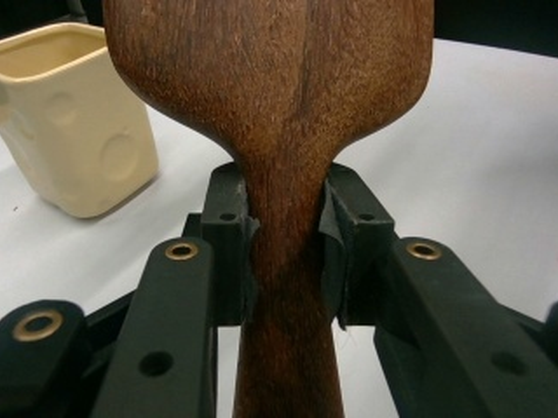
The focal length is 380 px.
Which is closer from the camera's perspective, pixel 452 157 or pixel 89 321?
pixel 89 321

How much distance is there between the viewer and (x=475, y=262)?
243 mm

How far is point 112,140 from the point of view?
0.246 meters

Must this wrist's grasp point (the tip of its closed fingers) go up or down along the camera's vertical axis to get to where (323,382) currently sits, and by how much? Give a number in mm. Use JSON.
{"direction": "down", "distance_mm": 40}

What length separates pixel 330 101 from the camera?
3.84 inches

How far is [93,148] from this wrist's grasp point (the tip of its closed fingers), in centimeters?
17.8

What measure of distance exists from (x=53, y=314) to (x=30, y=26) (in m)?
2.013

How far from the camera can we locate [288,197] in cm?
9.6

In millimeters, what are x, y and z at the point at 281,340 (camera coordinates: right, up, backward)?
(1, -32, -91)

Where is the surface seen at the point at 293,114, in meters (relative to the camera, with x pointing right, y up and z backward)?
(0.004, 0.024, -0.097)

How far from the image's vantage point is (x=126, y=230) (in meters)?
0.263

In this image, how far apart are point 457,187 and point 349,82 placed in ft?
0.760

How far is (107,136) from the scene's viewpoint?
24.1cm

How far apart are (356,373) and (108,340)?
0.152 m

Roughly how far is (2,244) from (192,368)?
275 millimetres

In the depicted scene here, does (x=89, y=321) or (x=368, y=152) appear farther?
(x=368, y=152)

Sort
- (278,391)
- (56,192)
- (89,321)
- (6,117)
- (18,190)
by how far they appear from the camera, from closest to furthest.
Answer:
(89,321), (278,391), (6,117), (56,192), (18,190)

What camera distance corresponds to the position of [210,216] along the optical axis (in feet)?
0.267

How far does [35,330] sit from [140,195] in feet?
0.807

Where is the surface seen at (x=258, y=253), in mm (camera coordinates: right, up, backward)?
(-5, -11, -96)

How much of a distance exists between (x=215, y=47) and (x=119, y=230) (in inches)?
8.04

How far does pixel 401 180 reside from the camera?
11.99 inches

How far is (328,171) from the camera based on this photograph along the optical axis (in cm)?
10.2

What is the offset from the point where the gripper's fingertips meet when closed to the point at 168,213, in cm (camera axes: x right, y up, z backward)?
(-8.5, -0.1, -16.5)

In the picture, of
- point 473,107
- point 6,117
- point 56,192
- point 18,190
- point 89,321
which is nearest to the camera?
point 89,321

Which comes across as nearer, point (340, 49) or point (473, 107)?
point (340, 49)

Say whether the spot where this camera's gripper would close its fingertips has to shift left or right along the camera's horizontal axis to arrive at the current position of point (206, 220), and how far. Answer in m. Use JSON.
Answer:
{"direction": "left", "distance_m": 0.018}
